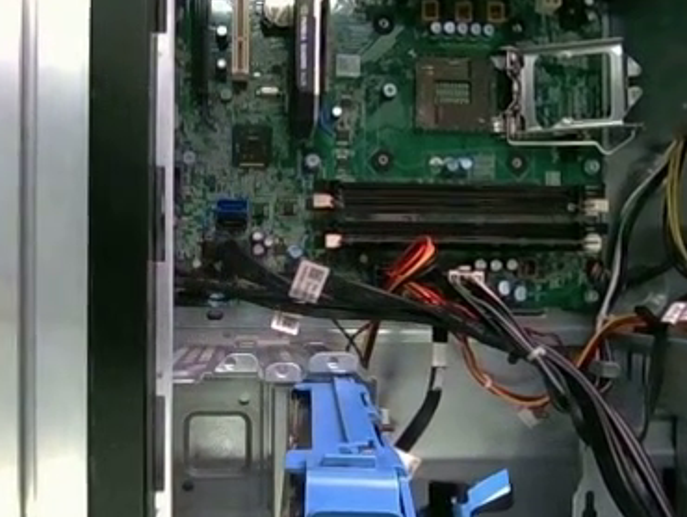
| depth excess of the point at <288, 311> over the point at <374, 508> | 21.0 centimetres |
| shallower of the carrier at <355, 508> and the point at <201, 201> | The carrier at <355, 508> |
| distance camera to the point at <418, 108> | 40.6 centimetres |
